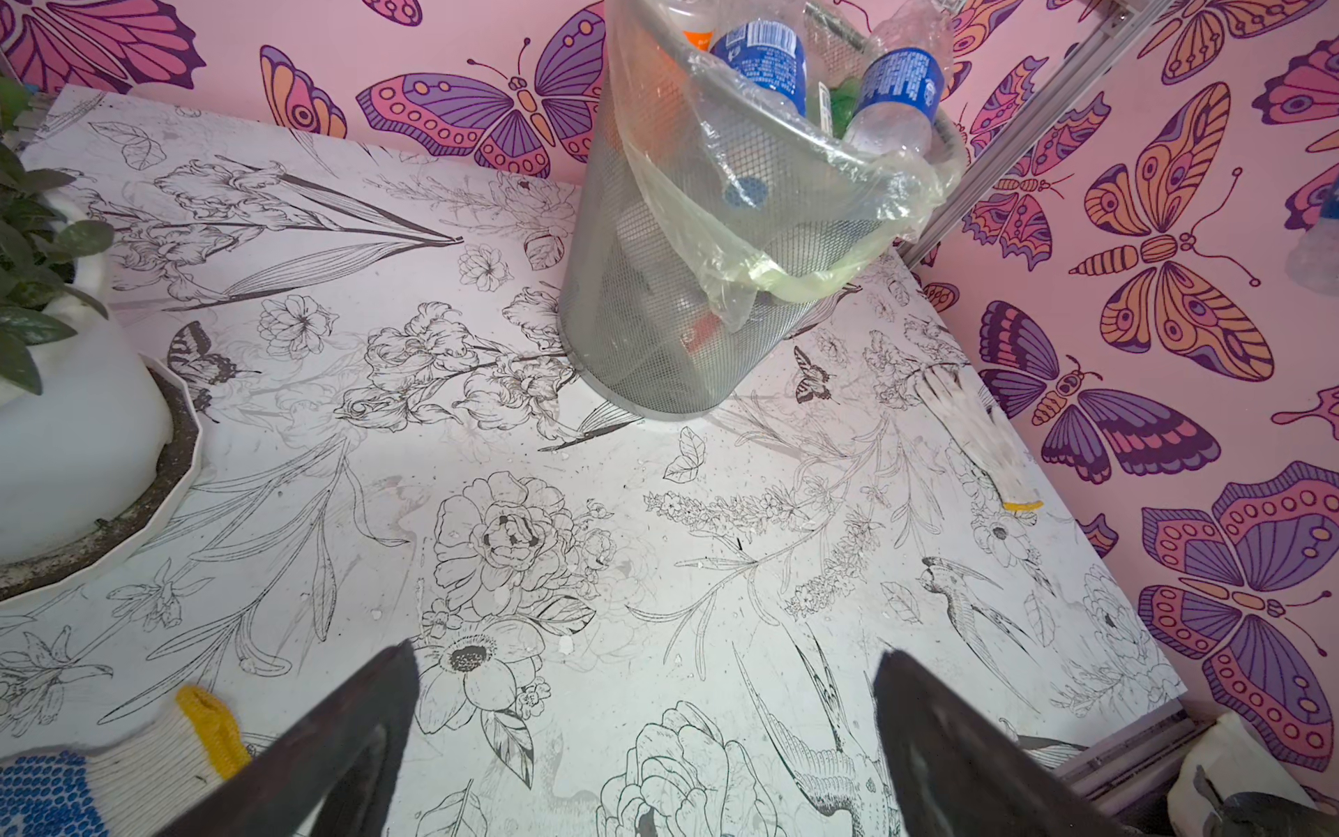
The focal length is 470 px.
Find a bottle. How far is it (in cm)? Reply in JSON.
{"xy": [909, 50], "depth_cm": 31.4}
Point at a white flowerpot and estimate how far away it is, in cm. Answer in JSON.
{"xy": [118, 434], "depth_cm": 26.2}
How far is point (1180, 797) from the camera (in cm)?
44.8
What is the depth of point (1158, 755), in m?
0.481
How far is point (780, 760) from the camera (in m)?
0.355
